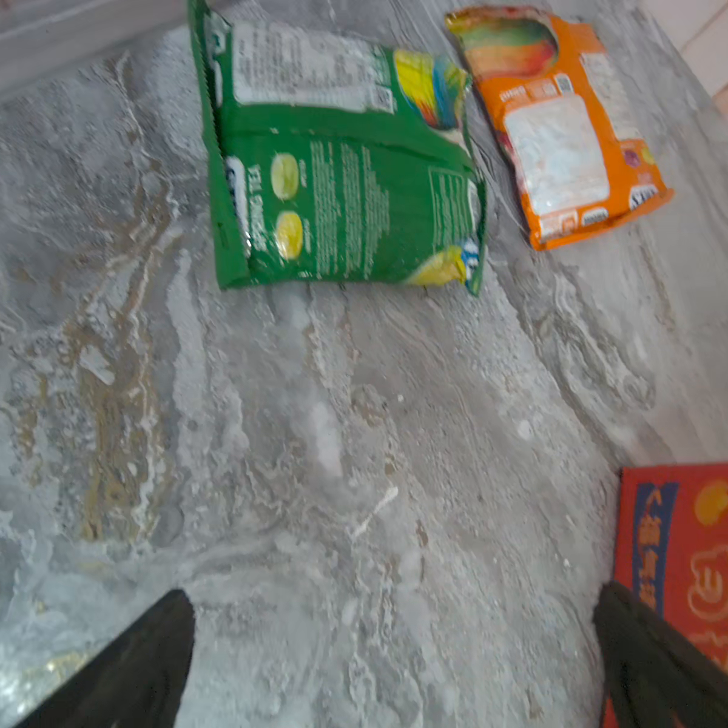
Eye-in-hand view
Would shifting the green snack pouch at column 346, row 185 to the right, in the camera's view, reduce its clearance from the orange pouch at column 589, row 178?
Yes.
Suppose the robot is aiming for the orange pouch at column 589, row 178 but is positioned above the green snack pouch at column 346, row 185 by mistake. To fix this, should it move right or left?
Right.
